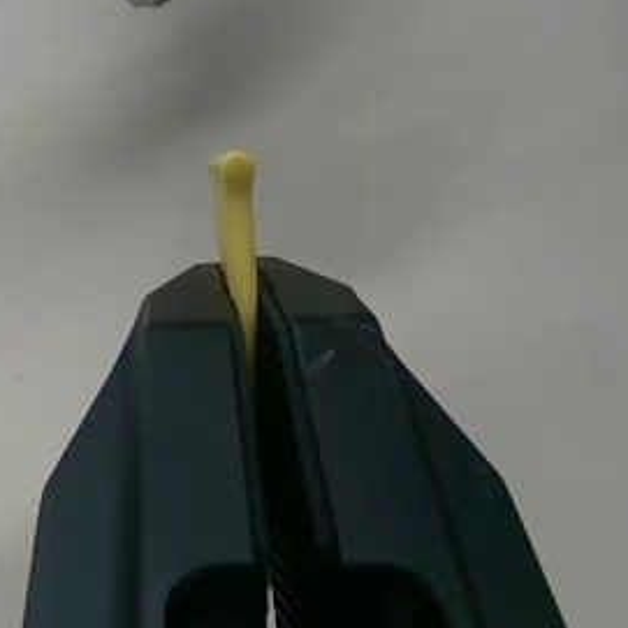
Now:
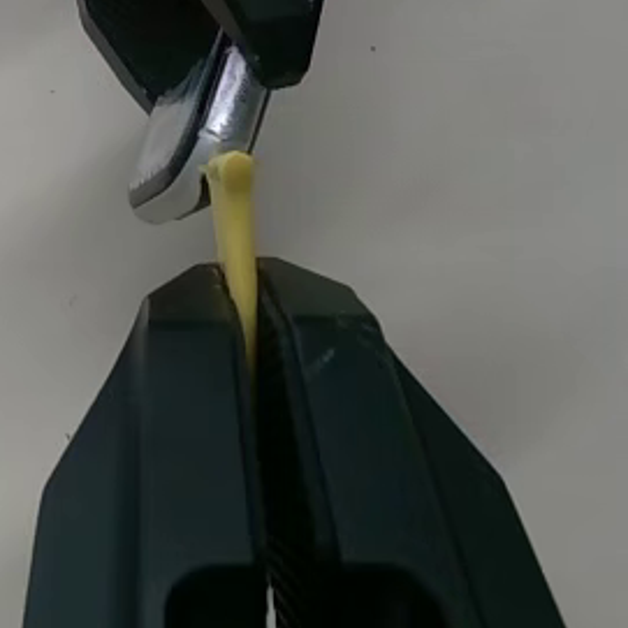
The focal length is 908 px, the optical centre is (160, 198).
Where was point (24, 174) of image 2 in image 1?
out of view
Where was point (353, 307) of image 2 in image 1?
on the gripper
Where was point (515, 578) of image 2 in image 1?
on the gripper
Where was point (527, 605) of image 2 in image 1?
on the gripper
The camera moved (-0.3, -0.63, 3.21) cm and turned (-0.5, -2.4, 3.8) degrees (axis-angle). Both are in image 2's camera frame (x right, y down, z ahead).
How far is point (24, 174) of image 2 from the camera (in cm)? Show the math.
Same point in image 1: out of view, so can't triangulate
Depth by eye ≈ 22.9 cm
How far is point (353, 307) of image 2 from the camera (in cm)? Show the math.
Same point in image 1: it moves with the camera, so can't triangulate
Depth by eye ≈ 8.0 cm
